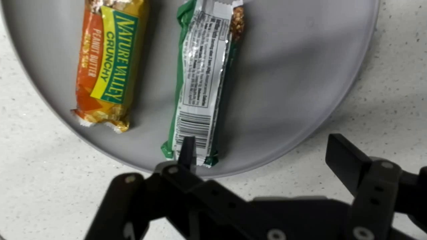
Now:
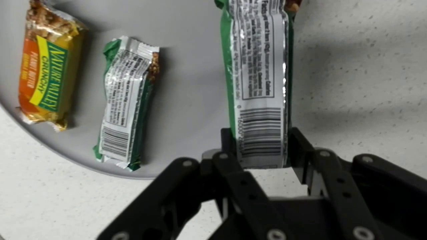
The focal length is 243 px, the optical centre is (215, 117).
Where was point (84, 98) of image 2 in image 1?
[147, 87]
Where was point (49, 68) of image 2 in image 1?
[115, 47]
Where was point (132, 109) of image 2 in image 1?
[216, 82]
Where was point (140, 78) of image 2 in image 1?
[225, 40]
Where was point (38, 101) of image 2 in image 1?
[101, 93]
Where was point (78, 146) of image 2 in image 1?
[141, 150]
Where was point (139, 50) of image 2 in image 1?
[216, 10]
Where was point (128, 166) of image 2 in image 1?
[205, 161]
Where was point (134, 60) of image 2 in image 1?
[212, 22]
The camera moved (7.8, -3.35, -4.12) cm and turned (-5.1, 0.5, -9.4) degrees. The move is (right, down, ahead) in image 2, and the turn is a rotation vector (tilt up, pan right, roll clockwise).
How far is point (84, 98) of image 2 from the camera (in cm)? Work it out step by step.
Match in image 1: (147, 87)
Lens distortion: small
Corrected for the turn = (147, 87) rotated by (5.1, -0.5, 9.4) degrees = (151, 54)
Shift in x = 151 - 84 = 67 px
Pixels from centre = 151 - 215 = -64 px
Depth = (focal length × move right - pixels from centre × move ahead) / shift = (243 × 7.8 - (-64) × (-4.12)) / 67 = (1895.4 - 263.68) / 67 = 1631.72 / 67 = 24.4 cm
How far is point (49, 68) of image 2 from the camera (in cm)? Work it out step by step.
Match in image 1: (115, 47)
Lens distortion: small
Corrected for the turn = (115, 47) rotated by (5.1, -0.5, 9.4) degrees = (124, 6)
Shift in x = 124 - 49 = 75 px
Pixels from centre = 124 - 215 = -91 px
Depth = (focal length × move right - pixels from centre × move ahead) / shift = (243 × 7.8 - (-91) × (-4.12)) / 75 = (1895.4 - 374.92) / 75 = 1520.48 / 75 = 20.3 cm
